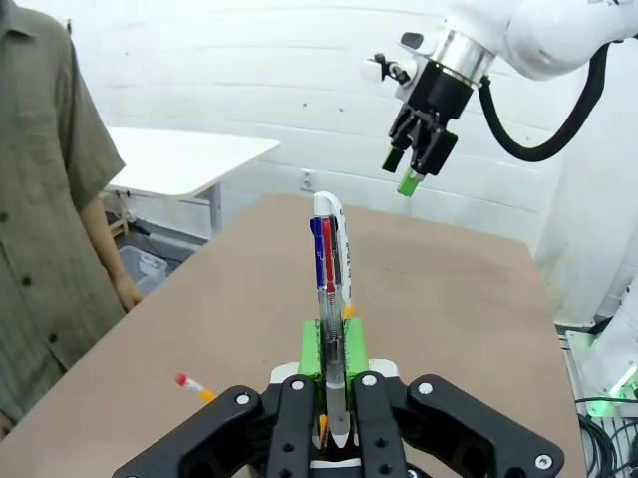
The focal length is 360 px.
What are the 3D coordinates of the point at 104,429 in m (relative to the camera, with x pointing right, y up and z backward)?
(-0.214, -0.186, -0.283)

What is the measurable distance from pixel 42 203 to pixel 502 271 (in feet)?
2.459

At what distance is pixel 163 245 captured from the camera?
213.8 centimetres

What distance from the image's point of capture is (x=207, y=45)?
5.137ft

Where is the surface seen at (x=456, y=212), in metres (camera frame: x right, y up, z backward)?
(0.629, 0.145, -1.572)

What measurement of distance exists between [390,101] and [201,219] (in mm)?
1341

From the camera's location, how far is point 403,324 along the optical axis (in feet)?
1.509

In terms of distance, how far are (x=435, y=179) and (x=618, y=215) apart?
2.998ft

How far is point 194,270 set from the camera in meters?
0.528

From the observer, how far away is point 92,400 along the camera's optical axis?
12.18 inches

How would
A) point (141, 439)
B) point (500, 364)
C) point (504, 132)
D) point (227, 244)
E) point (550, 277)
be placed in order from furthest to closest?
point (550, 277)
point (227, 244)
point (504, 132)
point (500, 364)
point (141, 439)

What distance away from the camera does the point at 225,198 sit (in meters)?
1.981

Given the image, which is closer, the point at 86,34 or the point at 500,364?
the point at 500,364

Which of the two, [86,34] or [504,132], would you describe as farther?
[86,34]

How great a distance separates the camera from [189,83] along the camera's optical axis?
67.13 inches

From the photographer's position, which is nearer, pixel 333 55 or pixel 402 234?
pixel 402 234

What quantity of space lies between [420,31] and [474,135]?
495 mm

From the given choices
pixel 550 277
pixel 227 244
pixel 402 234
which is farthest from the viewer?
pixel 550 277

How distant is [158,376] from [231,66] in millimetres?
1624

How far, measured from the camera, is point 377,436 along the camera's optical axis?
7.8cm

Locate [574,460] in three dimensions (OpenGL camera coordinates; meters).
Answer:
(0.277, -0.234, -0.267)

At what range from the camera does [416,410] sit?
0.299 ft

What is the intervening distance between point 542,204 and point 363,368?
1.629m
